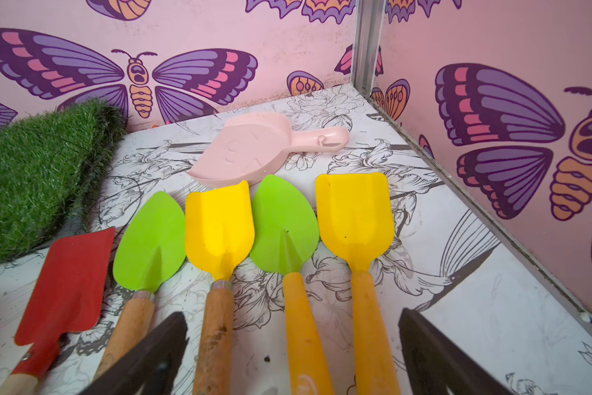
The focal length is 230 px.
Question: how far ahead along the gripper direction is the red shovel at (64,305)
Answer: I'd say 0.069 metres.

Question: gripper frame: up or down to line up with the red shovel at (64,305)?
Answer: Move the gripper down.

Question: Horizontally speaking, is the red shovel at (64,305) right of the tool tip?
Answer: Nope

